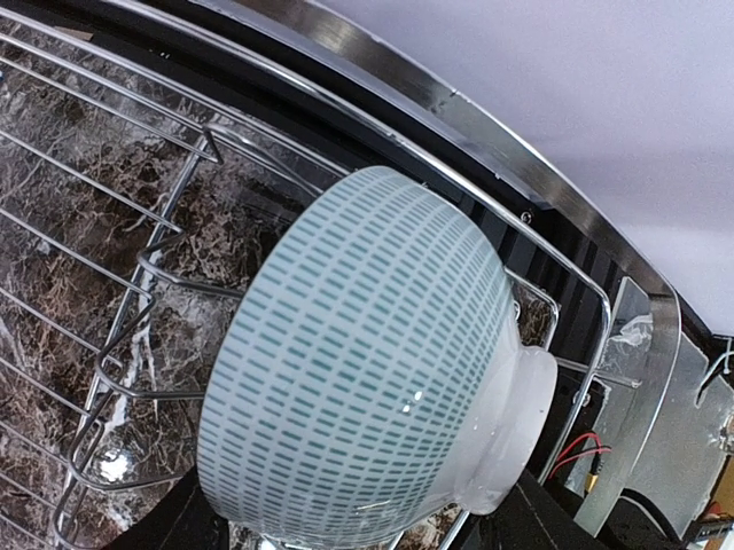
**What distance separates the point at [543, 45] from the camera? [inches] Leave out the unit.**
5.6

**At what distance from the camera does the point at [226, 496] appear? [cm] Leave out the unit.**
7.0

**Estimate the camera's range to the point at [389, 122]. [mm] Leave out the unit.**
244

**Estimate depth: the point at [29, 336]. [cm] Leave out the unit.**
14.7

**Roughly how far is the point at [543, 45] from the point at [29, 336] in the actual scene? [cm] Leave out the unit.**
28.0

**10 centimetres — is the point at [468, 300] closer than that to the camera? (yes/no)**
Yes

